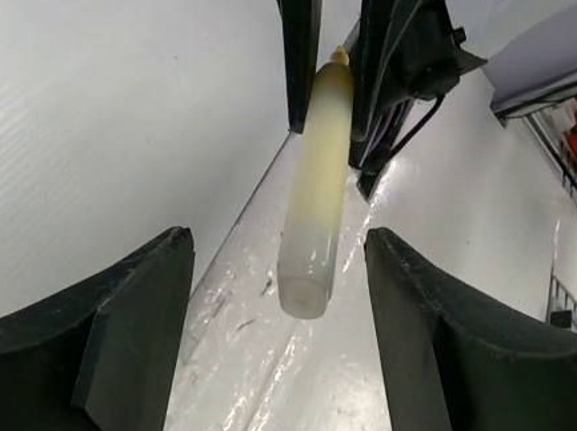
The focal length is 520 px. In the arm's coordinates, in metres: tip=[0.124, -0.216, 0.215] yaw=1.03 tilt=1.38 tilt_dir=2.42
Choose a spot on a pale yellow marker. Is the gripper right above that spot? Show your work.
Pale yellow marker: at (313, 218)
Spot straight below the gripper: (277, 235)
Error right in the picture ≈ -0.007 m, ignoring height (the point only appears right of the landing spot because of the viewpoint)
Error up in the picture ≈ -0.003 m
Picture right, in the arm's axes = (cos(yaw), sin(yaw)) = (cos(1.03), sin(1.03)) = (0.515, 0.857)
Picture up, in the arm's axes = (-sin(yaw), cos(yaw)) = (-0.857, 0.515)
Move = error right × picture right + error up × picture up = -0.007 × (0.515, 0.857) + (-0.003) × (-0.857, 0.515) = (-0.001, -0.008) m
Target = tip + move = (0.124, -0.216) + (-0.001, -0.008) = (0.123, -0.224) m
Distance to move = √((-0.001)² + (-0.008)²) = 0.008 m
Lined up (within 0.02 m)? 0.008 < 0.02, so yes
